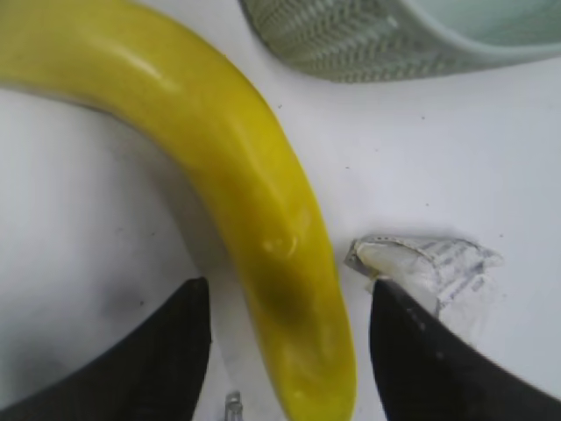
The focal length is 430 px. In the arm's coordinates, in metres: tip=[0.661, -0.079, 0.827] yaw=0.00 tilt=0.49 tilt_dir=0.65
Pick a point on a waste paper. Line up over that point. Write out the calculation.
Waste paper: at (430, 264)
Spot straight below the gripper: (267, 301)
Gap right in the picture ~ 0.058 m
Gap up in the picture ~ 0.010 m
Picture right, in the arm's axes = (cos(yaw), sin(yaw)) = (cos(0.00), sin(0.00)) = (1.000, 0.000)
Picture up, in the arm's axes = (-sin(yaw), cos(yaw)) = (0.000, 1.000)
Move = gap right * picture right + gap up * picture up = 0.058 * (1.000, 0.000) + 0.010 * (0.000, 1.000) = (0.058, 0.010) m
Goal = tip + move = (0.661, -0.079) + (0.058, 0.010) = (0.719, -0.069) m
Length of the move = sqrt(0.058**2 + 0.010**2) = 0.059 m
Lined up to begin with (within 0.02 m)? 0.059 >= 0.02, so no
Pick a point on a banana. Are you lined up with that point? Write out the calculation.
Banana: at (263, 228)
Spot straight below the gripper: (267, 301)
Gap right in the picture ~ -0.002 m
Gap up in the picture ~ 0.024 m
Picture right, in the arm's axes = (cos(yaw), sin(yaw)) = (cos(0.00), sin(0.00)) = (1.000, 0.000)
Picture up, in the arm's axes = (-sin(yaw), cos(yaw)) = (0.000, 1.000)
Move = gap right * picture right + gap up * picture up = -0.002 * (1.000, 0.000) + 0.024 * (0.000, 1.000) = (-0.002, 0.024) m
Goal = tip + move = (0.661, -0.079) + (-0.002, 0.024) = (0.659, -0.055) m
Length of the move = sqrt((-0.002)**2 + 0.024**2) = 0.024 m
Lined up (within 0.02 m)? 0.024 >= 0.02, so no
